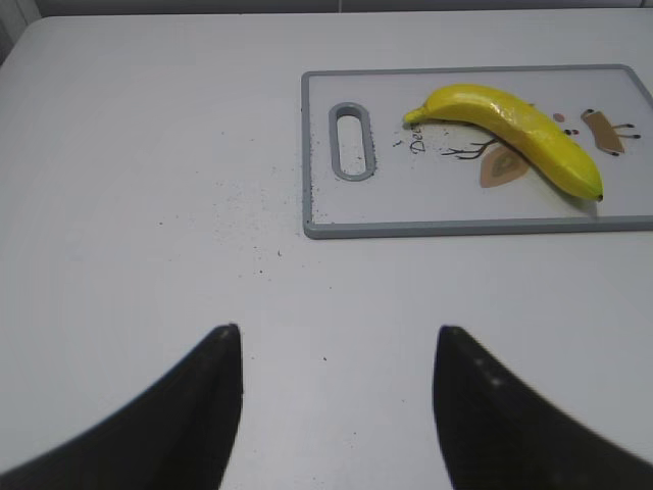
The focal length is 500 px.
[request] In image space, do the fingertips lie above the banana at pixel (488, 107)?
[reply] no
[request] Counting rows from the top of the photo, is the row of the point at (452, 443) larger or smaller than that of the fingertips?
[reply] larger
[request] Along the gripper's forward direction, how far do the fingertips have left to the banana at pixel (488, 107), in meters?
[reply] 0.373 m
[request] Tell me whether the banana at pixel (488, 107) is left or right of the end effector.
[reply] right
